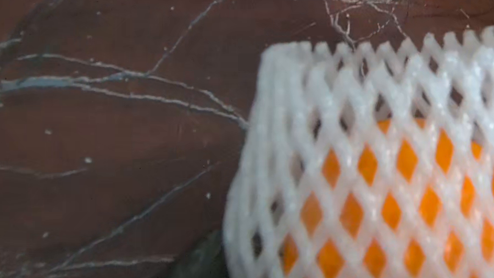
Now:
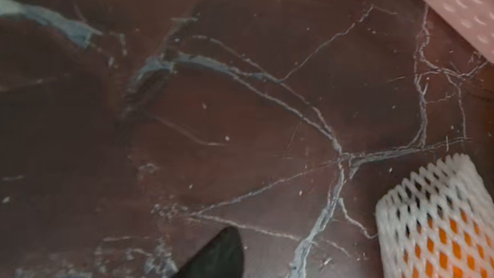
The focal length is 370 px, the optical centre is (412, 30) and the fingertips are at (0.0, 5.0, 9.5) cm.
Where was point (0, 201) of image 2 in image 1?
out of view
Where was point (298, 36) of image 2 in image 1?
[161, 19]
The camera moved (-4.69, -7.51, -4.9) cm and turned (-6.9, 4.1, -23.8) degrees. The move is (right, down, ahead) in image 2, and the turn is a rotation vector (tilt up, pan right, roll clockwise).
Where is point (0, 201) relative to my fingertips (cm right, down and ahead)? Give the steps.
Match in image 1: out of view, so can't triangulate
Estimated depth ~ 14.2 cm
Right of the camera ~ -15.9 cm
Down from the camera ~ 6.2 cm
From the fingertips = (right, down, depth) - fingertips = (-15.9, 6.2, 14.2) - (0.0, 5.0, 9.5) = (-15.9, 1.2, 4.7) cm
Between the fingers? no
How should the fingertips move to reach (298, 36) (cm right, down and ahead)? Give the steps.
Match in image 1: (161, 19)
Lens distortion: small
Corrected for the turn = (161, 19) rotated by (6.9, -4.1, 23.8) degrees = (151, -142)
Disparity in y = -142 - 36 = -178 px
Pixels from centre = -142 - 30 = -172 px
Depth = (focal length * move down - pixels from centre * move ahead) / disparity = (370 * (-7.51) - (-172) * (-4.9)) / (-178) = (-2778.7 - 842.8) / (-178) = -3621.5 / (-178) = 20.3 cm
Right of the camera = (x - centre x) * depth / focal length = (298 - 412) * 20.3 / 370 = -6.3 cm
Down from the camera = (y - centre y) * depth / focal length = (36 - 30) * 20.3 / 370 = 0.3 cm
From the fingertips = (right, down, depth) - fingertips = (-6.3, 0.3, 20.3) - (0.0, 5.0, 9.5) = (-6.3, -4.7, 10.8) cm
Between the fingers? no
